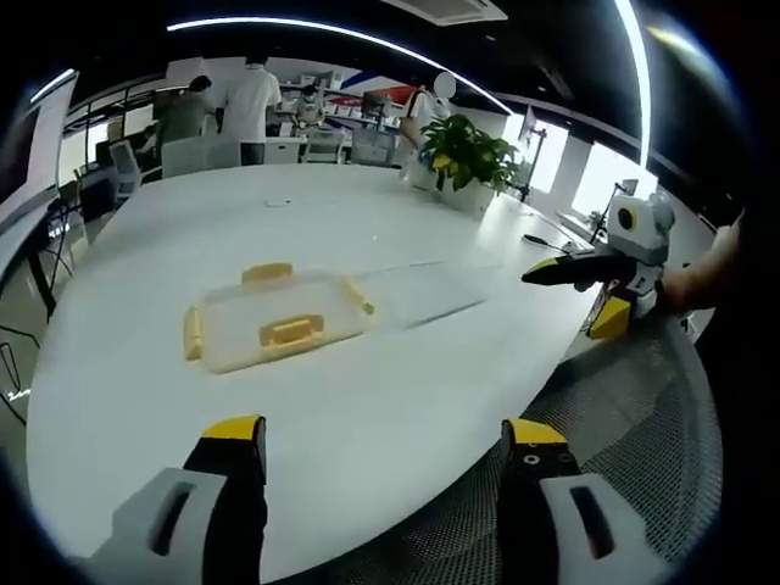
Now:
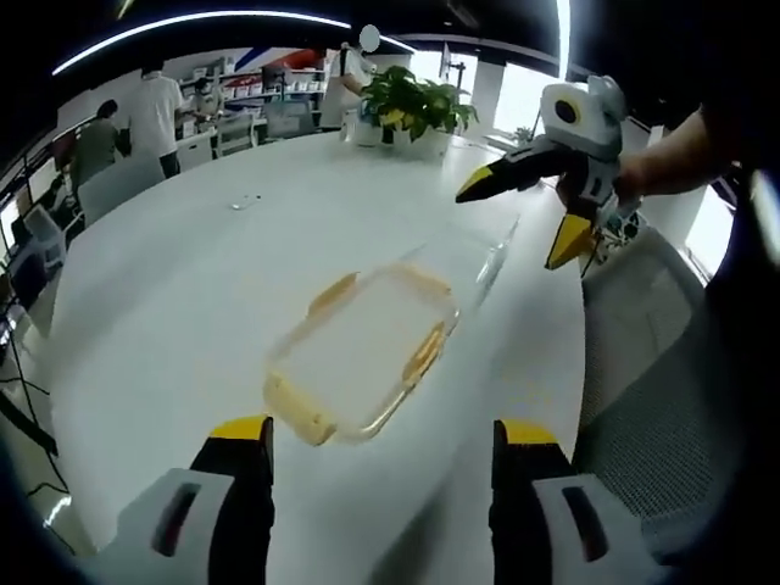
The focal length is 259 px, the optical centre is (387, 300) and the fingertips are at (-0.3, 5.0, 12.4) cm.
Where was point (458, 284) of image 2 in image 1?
[388, 309]
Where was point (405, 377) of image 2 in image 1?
[263, 342]
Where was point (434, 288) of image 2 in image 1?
[356, 303]
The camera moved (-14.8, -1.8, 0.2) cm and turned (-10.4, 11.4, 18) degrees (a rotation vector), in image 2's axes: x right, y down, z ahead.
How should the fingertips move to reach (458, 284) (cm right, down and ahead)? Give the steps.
Same point in image 1: (388, 309)
Lens distortion: small
Without the rotation = (388, 309) rotated by (10.4, -11.4, -18) degrees = (332, 270)
Shift in x = 332 - 458 = -126 px
Pixels from centre = 332 - 387 = -55 px
Depth = (focal length * move right - pixels from centre * move ahead) / shift = (259 * (-14.8) - (-55) * 0.2) / (-126) = (-3833.2 - (-11)) / (-126) = -3822.2 / (-126) = 30.3 cm
Right of the camera ≈ 8.6 cm
Down from the camera ≈ -2.0 cm
From the fingertips = (right, down, depth) - fingertips = (8.6, -2.0, 30.3) - (-0.3, 5.0, 12.4) = (8.9, -7.0, 17.9) cm
Between the fingers? no
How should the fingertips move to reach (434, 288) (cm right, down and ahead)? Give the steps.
Same point in image 1: (356, 303)
Lens distortion: small
Without the rotation = (356, 303) rotated by (10.4, -11.4, -18) degrees = (297, 274)
Shift in x = 297 - 434 = -137 px
Pixels from centre = 297 - 387 = -90 px
Depth = (focal length * move right - pixels from centre * move ahead) / shift = (259 * (-14.8) - (-90) * 0.2) / (-137) = (-3833.2 - (-18)) / (-137) = -3815.2 / (-137) = 27.8 cm
Right of the camera = (x - centre x) * depth / focal length = (434 - 387) * 27.8 / 259 = 5.0 cm
Down from the camera = (y - centre y) * depth / focal length = (288 - 300) * 27.8 / 259 = -1.3 cm
From the fingertips = (right, down, depth) - fingertips = (5.0, -1.3, 27.8) - (-0.3, 5.0, 12.4) = (5.3, -6.3, 15.4) cm
Between the fingers? no
